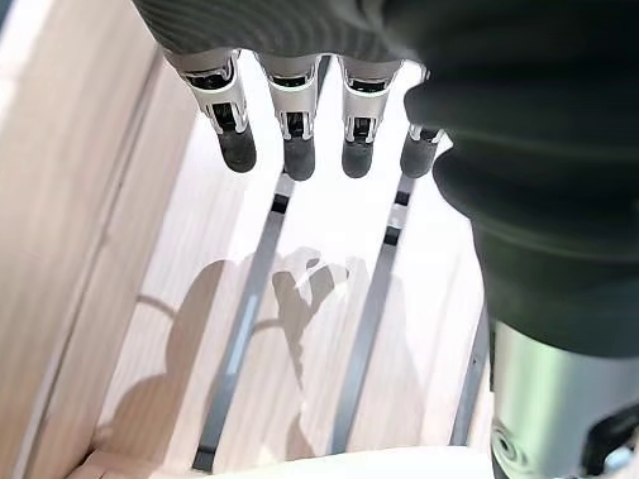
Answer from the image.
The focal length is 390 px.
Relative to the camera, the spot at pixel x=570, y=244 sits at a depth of 5.9 centimeters.
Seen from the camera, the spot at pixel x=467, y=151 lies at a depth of 6.8 centimeters.
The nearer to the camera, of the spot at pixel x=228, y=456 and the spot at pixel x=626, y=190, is the spot at pixel x=626, y=190.
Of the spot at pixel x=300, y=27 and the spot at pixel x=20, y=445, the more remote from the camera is the spot at pixel x=20, y=445.
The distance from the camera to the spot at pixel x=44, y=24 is 11.4 centimeters.
